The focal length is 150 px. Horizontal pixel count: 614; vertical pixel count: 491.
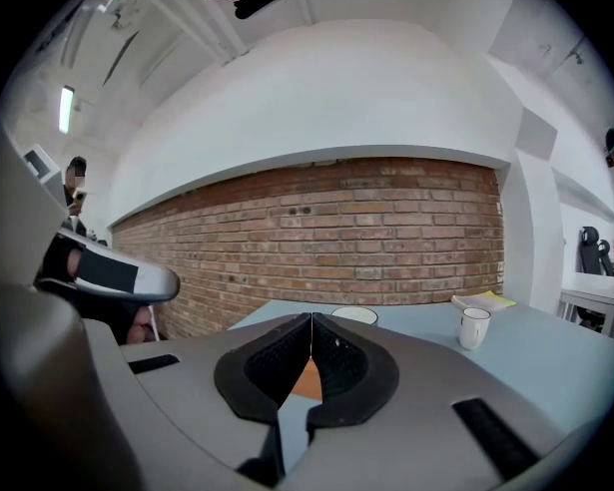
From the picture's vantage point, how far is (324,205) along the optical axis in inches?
26.46

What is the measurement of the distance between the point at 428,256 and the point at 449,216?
0.218 metres

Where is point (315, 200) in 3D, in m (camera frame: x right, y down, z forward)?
(0.041, -0.211, 0.683)

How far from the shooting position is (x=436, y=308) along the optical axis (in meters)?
0.479

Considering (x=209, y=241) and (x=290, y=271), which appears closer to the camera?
(x=290, y=271)

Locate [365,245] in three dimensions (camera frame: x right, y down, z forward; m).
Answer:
(0.253, 0.003, 0.625)

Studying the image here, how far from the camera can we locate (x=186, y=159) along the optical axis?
776 mm

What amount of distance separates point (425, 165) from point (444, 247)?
0.393 meters

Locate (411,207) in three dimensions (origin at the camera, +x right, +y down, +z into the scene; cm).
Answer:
(45.8, -16.6, 57.0)

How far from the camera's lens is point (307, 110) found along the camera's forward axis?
21.79 inches

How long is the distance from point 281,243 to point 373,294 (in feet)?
1.603

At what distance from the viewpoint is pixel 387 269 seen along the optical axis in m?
0.599

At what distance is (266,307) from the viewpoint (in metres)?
0.634

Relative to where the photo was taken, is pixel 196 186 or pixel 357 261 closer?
pixel 357 261

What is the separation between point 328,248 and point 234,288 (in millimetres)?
581

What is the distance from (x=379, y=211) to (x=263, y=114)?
0.759m

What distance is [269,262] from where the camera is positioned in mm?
745

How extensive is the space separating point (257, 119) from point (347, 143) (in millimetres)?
504

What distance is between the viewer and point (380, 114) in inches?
18.42

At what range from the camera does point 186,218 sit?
36.79 inches

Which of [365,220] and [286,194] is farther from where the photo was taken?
[286,194]
